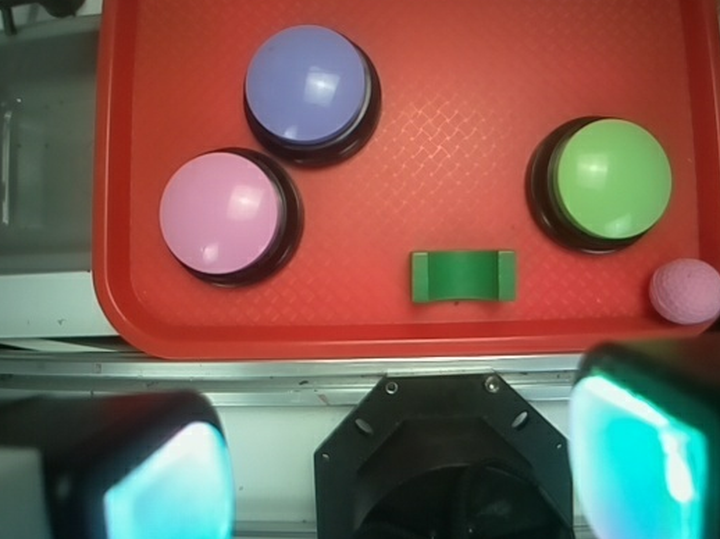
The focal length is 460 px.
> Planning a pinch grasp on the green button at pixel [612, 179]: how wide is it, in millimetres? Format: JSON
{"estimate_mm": 70}
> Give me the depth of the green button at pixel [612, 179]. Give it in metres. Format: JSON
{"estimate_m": 0.266}
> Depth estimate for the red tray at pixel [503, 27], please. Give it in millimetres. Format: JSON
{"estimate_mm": 301}
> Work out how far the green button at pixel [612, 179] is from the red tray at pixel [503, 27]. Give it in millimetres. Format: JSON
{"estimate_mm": 126}
